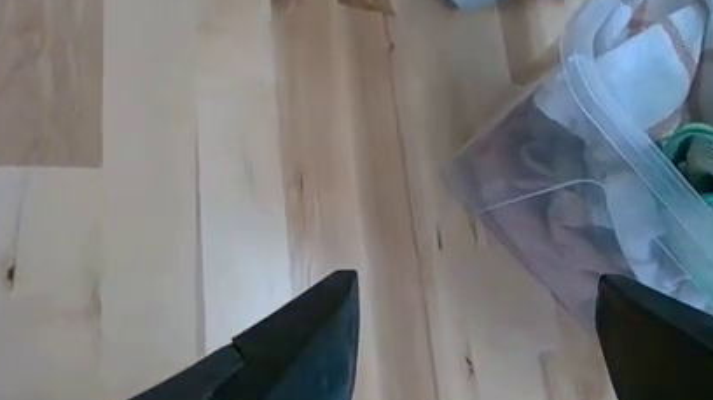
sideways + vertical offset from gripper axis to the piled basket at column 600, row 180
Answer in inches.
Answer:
Go 2.9 in right and 1.4 in down.
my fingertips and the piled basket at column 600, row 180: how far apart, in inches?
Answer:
Close to 7.4 in.
